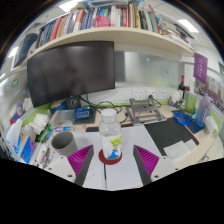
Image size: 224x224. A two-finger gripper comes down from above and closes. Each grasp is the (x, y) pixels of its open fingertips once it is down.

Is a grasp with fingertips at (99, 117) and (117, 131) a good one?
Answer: Yes

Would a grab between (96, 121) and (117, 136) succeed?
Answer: No

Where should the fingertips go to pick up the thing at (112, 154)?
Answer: [[93, 120], [125, 122]]

